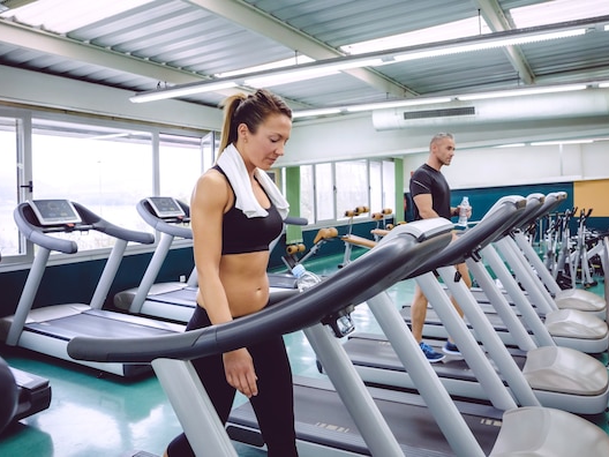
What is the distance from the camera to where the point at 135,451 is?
90.2 inches

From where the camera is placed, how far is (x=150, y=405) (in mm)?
3100

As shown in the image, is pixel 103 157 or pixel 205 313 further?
pixel 103 157

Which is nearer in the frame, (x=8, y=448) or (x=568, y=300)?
(x=8, y=448)

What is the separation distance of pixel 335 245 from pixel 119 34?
23.0ft

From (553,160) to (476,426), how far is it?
9.42 meters

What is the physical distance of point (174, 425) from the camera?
2.83 meters

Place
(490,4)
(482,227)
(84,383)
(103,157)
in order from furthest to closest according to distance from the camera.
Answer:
(103,157)
(490,4)
(84,383)
(482,227)

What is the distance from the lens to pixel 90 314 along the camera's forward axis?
15.6ft

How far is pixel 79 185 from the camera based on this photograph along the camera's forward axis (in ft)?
20.6

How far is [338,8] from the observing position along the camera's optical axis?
4.32 meters

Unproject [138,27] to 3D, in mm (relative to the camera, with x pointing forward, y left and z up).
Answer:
(4534, 1564, 1901)

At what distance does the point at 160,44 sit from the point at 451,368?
4203 mm

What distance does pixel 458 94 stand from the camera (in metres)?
5.78

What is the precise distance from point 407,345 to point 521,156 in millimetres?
10385

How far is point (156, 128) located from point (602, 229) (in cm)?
816

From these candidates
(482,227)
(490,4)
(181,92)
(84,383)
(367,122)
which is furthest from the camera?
(367,122)

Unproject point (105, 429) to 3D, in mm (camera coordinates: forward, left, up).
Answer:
(2771, 1151, -1164)

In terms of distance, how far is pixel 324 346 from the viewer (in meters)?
1.36

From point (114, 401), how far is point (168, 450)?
1950 millimetres

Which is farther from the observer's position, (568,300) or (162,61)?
(162,61)

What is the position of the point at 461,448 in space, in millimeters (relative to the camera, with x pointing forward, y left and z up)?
(1785, -575, -803)

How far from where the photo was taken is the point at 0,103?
5.00m
